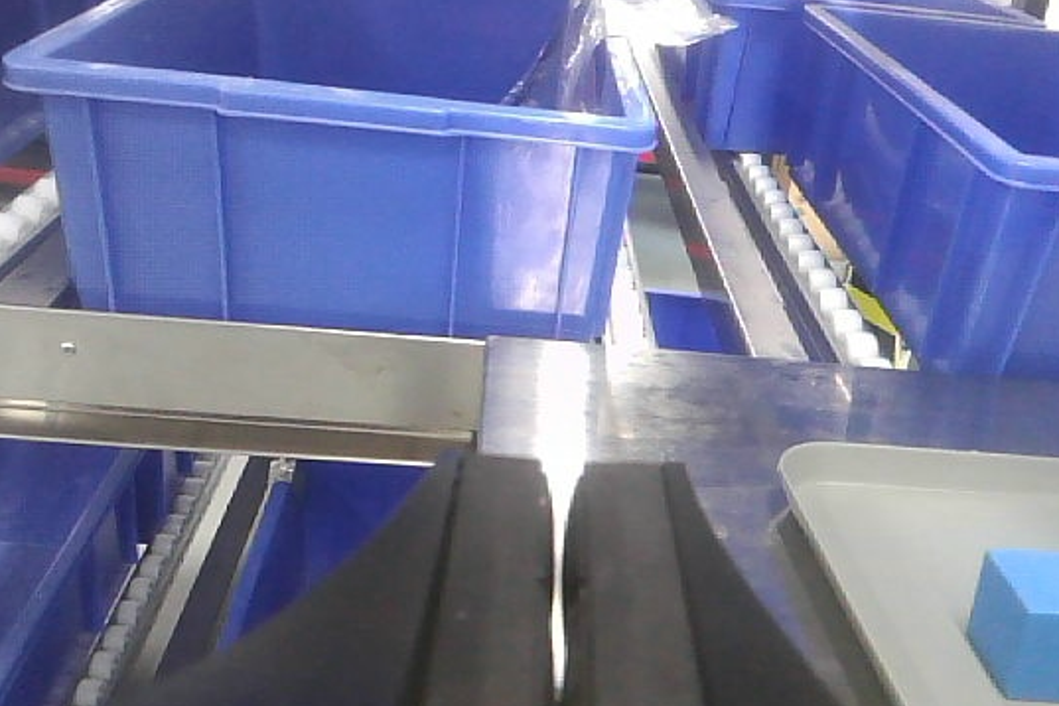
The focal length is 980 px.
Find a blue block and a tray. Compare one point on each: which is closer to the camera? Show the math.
Blue block: pixel (1050, 624), depth ≈ 31.0 cm
Tray: pixel (860, 517), depth ≈ 41.6 cm
Compare the depths: 31.0 < 41.6
Answer: blue block
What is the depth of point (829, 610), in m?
0.36
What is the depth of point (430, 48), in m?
0.95
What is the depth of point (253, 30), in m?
0.93
